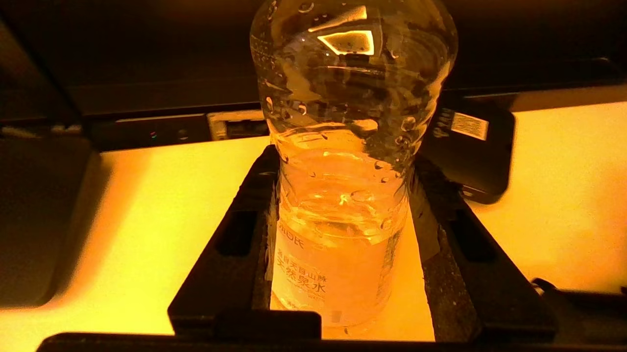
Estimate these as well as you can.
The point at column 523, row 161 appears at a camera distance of 25.0 cm.
